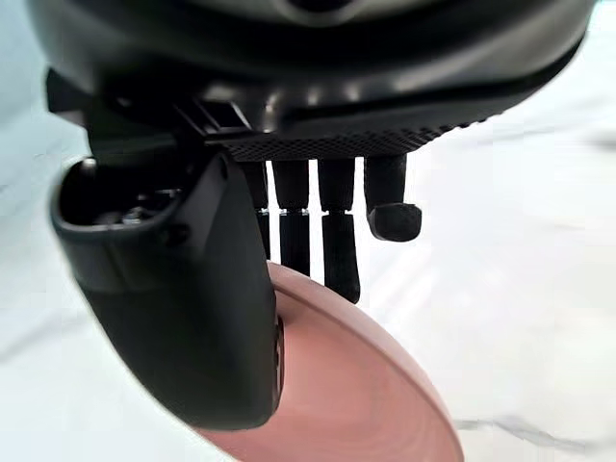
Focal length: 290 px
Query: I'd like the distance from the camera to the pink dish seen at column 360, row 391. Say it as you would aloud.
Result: Thirteen centimetres
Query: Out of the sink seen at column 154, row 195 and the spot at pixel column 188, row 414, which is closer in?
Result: Not found
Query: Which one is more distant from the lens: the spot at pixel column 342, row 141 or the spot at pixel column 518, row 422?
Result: The spot at pixel column 518, row 422
